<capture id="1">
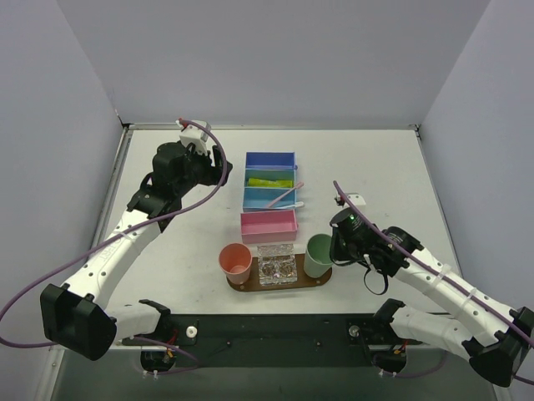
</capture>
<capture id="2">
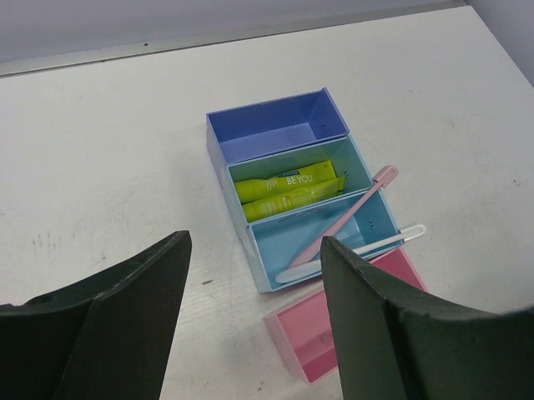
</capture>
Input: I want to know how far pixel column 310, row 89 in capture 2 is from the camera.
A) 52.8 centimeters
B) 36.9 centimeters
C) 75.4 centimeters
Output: A)
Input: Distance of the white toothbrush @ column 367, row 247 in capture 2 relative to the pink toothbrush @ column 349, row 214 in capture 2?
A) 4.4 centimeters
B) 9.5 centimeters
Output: A)
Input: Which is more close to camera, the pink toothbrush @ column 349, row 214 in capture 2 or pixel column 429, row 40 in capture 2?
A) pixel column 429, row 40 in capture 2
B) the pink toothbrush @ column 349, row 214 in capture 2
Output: B)
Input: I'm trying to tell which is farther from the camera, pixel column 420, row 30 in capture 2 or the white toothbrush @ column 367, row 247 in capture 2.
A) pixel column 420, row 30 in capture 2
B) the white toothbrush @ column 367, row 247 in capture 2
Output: A)
